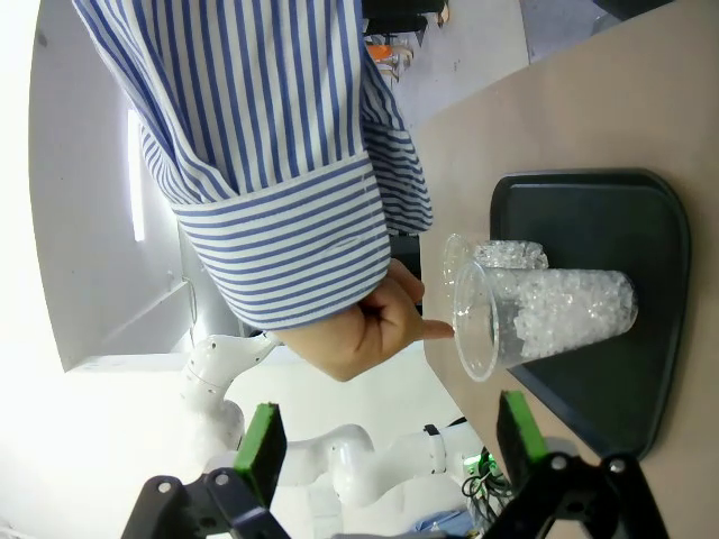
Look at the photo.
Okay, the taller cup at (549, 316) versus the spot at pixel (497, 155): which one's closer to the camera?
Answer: the taller cup at (549, 316)
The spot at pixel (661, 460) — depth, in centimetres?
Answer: about 24.8 cm
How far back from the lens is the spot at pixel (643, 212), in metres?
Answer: about 0.258 m
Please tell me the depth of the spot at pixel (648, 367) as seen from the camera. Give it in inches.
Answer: about 10.2 in
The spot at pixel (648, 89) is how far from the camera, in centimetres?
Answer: about 22.9 cm
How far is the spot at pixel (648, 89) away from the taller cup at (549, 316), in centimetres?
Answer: about 19.6 cm
